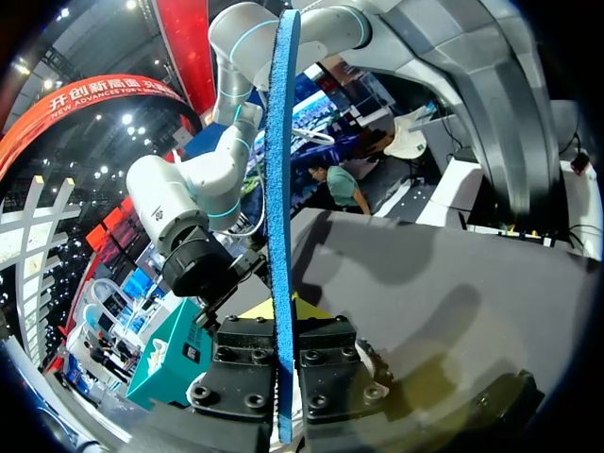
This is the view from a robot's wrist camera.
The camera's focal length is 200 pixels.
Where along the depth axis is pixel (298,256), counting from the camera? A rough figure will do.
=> It's about 63 centimetres away.
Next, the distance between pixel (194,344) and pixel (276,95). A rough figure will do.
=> Approximately 62 centimetres.
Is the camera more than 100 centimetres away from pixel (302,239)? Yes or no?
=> No
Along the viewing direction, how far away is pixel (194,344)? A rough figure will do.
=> It's 45 centimetres away.
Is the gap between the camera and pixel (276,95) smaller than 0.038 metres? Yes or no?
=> No
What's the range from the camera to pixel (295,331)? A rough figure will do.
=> Around 8 centimetres.
